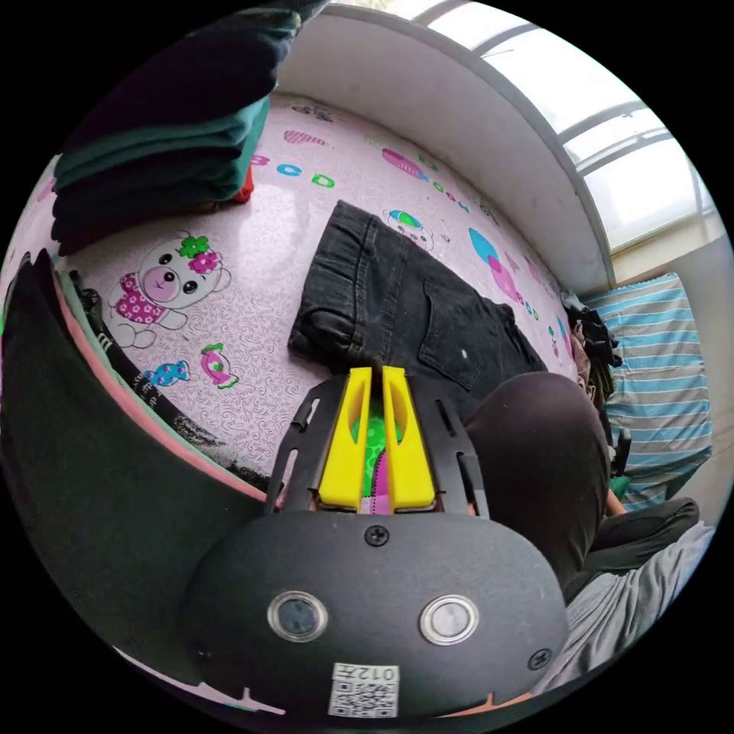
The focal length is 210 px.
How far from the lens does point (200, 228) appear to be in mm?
199

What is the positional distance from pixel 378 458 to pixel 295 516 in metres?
0.213

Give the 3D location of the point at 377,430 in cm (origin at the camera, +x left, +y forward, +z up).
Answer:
(-0.8, 25.7, -6.9)

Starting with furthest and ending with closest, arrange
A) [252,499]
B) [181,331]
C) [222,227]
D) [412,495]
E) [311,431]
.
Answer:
[222,227], [181,331], [252,499], [311,431], [412,495]

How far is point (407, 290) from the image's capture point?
0.995ft

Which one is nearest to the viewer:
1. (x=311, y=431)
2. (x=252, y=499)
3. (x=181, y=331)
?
(x=311, y=431)

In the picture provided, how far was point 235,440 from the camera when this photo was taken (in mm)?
186

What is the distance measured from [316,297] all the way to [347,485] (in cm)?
20.5

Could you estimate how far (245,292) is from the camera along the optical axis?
0.220 metres

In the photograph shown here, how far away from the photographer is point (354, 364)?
0.801 feet

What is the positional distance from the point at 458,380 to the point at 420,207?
0.461 metres

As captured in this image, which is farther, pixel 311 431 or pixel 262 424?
pixel 262 424

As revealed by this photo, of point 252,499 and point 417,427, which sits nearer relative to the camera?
point 417,427

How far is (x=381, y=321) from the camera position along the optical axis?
0.271 m

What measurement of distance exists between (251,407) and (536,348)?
2.718ft

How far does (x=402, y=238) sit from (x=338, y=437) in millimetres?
351

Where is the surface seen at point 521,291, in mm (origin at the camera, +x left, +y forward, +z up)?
(-581, 672, 314)

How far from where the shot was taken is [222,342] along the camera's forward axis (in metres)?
0.199

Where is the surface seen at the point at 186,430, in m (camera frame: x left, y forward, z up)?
(0.167, 0.150, -0.051)

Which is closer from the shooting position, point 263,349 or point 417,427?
point 417,427

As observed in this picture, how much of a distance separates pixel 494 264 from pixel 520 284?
0.669 feet

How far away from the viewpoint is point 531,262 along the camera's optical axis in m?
0.913

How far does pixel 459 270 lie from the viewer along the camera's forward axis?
0.458 meters
